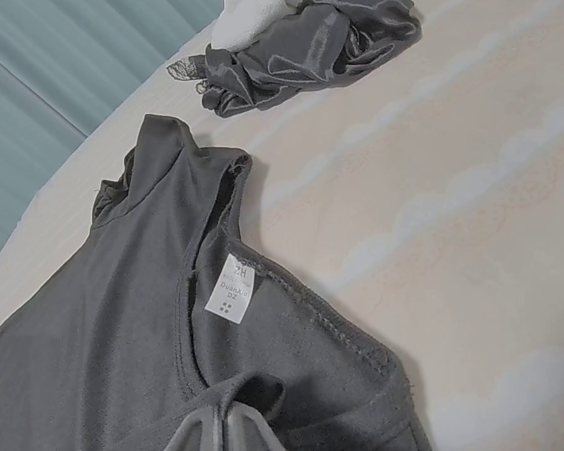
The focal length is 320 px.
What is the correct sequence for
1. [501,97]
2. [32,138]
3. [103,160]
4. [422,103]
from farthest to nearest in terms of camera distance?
1. [32,138]
2. [103,160]
3. [422,103]
4. [501,97]

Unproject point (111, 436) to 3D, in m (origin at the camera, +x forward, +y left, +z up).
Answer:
(0.142, 0.090, -0.118)

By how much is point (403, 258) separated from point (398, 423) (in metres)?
0.07

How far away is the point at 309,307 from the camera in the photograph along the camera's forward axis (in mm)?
131

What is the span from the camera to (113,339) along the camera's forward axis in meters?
0.20

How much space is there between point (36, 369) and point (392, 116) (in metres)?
0.35

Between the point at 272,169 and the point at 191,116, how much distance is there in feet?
0.81

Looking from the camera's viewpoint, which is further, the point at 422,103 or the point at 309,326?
the point at 422,103

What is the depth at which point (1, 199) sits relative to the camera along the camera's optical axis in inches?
61.36

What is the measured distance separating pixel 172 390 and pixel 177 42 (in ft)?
5.27

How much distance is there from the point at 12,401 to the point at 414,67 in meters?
0.44

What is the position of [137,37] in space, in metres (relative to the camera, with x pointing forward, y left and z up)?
(1.301, 0.638, 0.897)

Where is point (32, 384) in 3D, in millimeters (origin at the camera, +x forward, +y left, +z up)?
(216, 219, -145)

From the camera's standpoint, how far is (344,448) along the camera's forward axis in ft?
0.28

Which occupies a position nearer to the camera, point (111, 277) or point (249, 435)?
point (249, 435)

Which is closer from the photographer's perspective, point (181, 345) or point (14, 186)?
point (181, 345)

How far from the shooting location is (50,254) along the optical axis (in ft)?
1.47

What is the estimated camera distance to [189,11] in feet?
4.26

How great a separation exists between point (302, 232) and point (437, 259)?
2.75 inches

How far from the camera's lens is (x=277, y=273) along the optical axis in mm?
147

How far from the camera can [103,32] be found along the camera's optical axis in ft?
4.07

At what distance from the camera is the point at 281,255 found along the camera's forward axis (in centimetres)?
16.9

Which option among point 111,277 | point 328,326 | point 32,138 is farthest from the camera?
point 32,138
